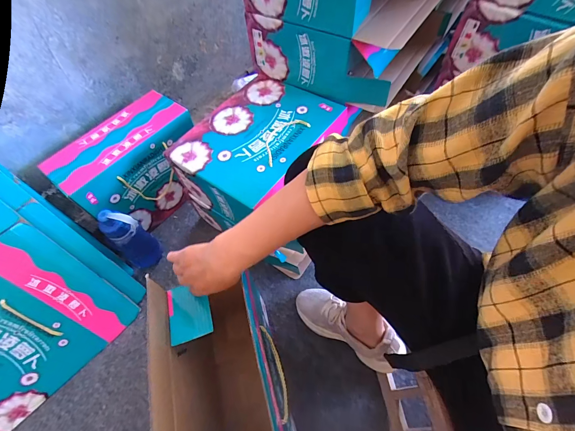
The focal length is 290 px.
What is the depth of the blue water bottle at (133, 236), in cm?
71.8
